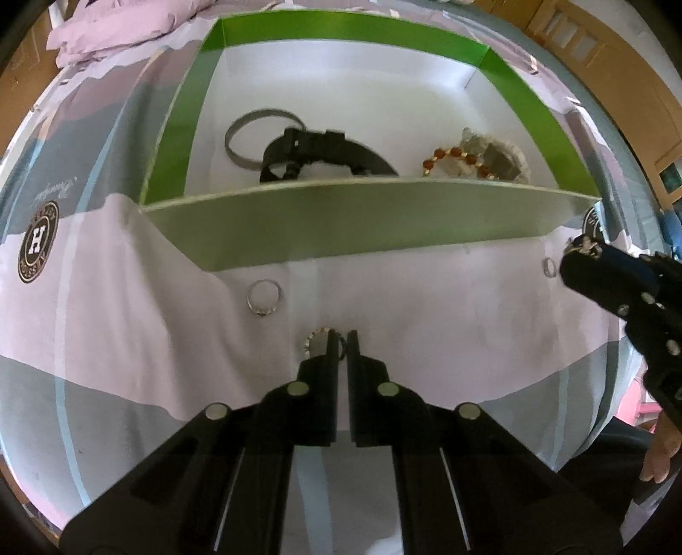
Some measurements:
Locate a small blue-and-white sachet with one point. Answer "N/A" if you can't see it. N/A
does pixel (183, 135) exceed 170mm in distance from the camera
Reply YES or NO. NO
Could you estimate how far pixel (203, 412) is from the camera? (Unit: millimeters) around 65mm
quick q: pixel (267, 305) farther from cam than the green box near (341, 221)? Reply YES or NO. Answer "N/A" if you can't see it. YES
